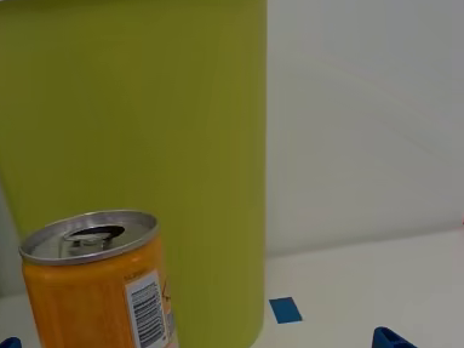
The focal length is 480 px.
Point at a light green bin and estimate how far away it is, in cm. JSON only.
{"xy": [172, 101], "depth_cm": 23.9}
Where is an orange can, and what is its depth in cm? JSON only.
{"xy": [102, 306], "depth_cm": 15.9}
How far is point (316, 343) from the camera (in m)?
0.323
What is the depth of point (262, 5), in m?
0.270
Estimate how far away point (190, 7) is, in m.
0.227
